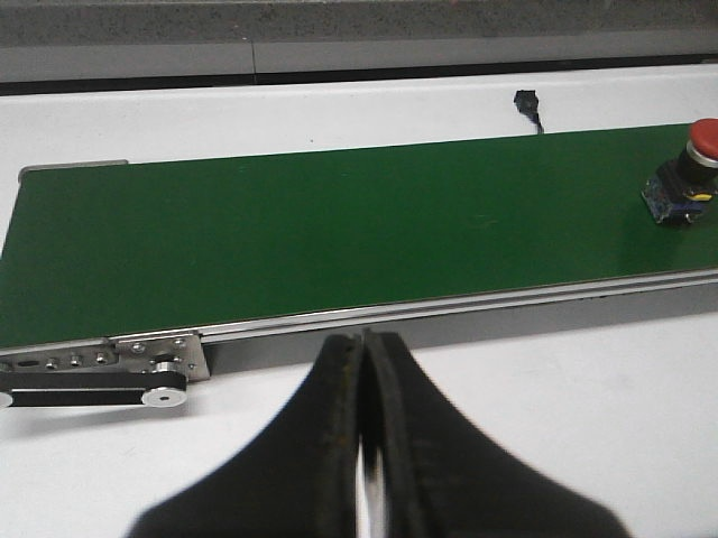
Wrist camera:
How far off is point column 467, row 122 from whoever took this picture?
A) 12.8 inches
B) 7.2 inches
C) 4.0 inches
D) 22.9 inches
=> D
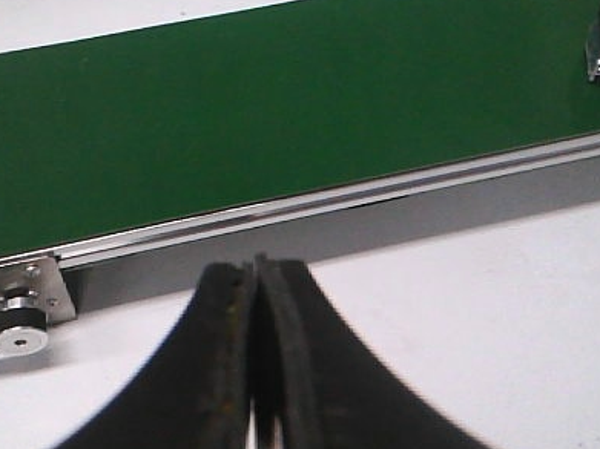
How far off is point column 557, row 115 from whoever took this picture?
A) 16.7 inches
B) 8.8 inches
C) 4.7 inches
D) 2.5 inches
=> A
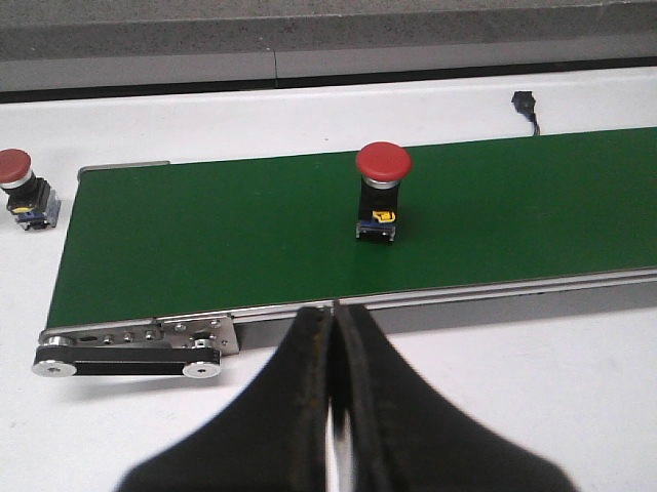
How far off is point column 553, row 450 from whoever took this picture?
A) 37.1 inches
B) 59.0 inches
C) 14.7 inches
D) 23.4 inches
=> C
